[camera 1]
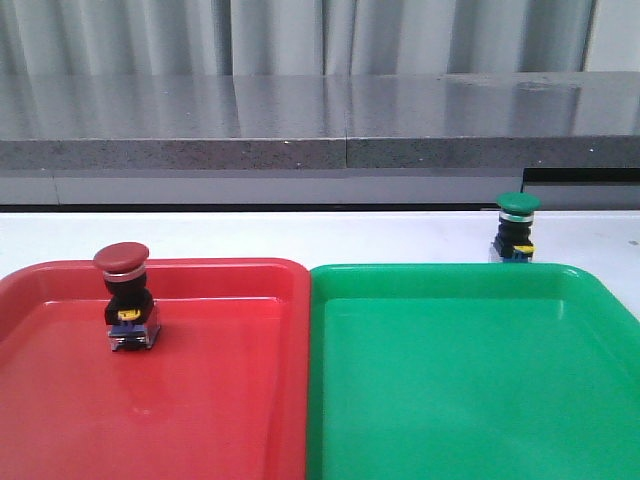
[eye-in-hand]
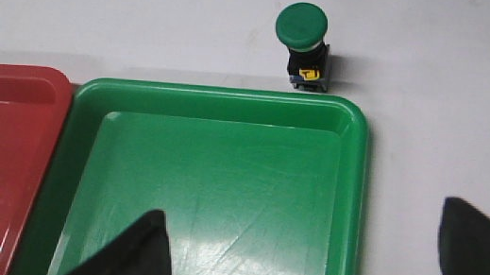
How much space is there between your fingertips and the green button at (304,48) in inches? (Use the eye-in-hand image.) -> approx. 9.0 in
